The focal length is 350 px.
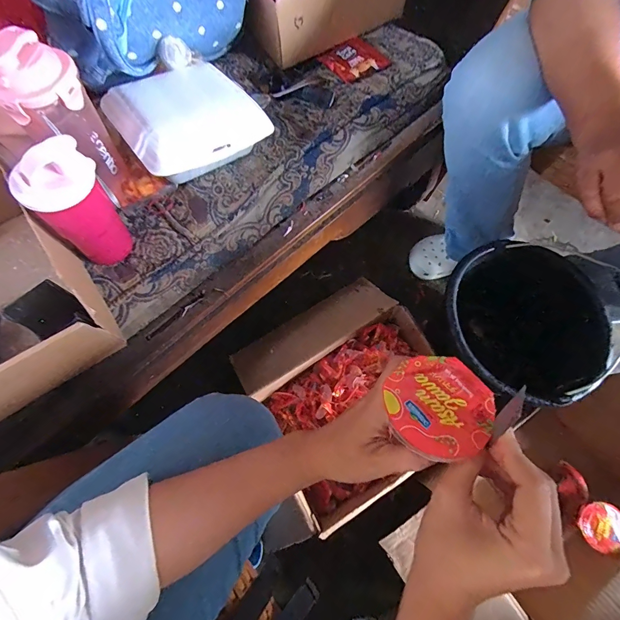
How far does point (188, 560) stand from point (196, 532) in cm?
2.6

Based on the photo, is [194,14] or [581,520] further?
[581,520]

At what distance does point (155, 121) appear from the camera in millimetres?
448

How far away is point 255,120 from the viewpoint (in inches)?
18.96

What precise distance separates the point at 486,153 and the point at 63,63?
52.4 cm

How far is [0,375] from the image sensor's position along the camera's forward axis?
324 millimetres

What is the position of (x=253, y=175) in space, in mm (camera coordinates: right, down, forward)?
(-84, -199, 515)

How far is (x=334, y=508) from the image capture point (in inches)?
24.67

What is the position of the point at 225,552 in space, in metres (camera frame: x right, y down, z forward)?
(-0.076, 0.218, 0.312)

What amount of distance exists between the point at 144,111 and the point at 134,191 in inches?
4.15

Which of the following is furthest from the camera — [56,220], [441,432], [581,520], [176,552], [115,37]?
[581,520]

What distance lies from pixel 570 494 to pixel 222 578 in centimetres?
64.5

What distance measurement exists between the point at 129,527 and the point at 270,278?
0.389m

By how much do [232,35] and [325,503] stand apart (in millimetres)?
815

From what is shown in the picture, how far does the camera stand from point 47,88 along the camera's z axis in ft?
1.164

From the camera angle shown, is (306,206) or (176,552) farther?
(306,206)

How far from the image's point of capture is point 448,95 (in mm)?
503

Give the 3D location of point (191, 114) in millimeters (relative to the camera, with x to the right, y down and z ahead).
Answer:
(-158, -261, 466)

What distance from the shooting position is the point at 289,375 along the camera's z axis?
2.120 ft

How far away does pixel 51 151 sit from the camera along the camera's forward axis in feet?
1.126

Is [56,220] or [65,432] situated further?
[65,432]

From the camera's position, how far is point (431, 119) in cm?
61.1

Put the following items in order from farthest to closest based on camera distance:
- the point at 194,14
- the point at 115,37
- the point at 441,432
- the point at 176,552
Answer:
1. the point at 194,14
2. the point at 115,37
3. the point at 176,552
4. the point at 441,432
